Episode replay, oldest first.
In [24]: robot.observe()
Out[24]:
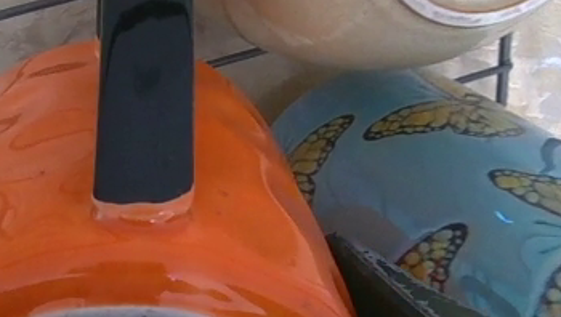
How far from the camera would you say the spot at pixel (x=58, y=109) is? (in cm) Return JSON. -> {"result_cm": 11.1}
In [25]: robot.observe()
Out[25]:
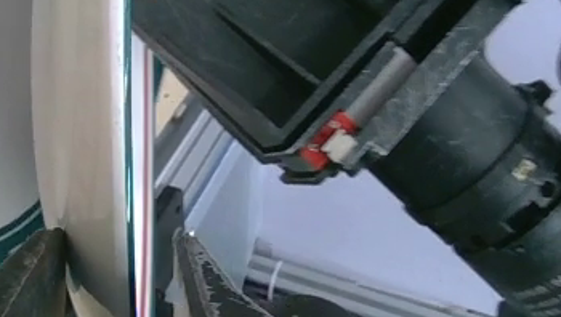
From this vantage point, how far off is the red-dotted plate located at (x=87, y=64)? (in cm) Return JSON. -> {"result_cm": 12.9}
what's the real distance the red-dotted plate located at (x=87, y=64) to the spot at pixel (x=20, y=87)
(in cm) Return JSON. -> {"result_cm": 12.2}
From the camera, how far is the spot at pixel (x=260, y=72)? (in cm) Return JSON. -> {"result_cm": 23.5}
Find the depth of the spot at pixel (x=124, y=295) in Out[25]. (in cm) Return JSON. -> {"result_cm": 13.3}
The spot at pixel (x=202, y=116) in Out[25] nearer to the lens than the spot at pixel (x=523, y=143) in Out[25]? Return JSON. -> {"result": false}
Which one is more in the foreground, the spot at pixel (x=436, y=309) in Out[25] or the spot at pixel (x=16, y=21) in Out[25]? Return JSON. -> {"result": "spot at pixel (x=16, y=21) in Out[25]"}
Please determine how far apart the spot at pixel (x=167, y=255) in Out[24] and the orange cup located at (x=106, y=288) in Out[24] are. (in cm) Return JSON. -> {"result_cm": 0.8}
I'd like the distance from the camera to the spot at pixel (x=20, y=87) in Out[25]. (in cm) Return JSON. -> {"result_cm": 23.7}
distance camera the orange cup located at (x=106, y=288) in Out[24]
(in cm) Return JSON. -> {"result_cm": 7.8}
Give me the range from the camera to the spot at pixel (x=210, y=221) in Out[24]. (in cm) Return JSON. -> {"result_cm": 9.0}
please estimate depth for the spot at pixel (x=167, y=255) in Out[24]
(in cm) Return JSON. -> {"result_cm": 8.2}
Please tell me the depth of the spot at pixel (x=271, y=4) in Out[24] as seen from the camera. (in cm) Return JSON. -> {"result_cm": 14.7}
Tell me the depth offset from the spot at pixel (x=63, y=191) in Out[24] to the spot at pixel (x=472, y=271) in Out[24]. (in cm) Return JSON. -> {"result_cm": 5.7}
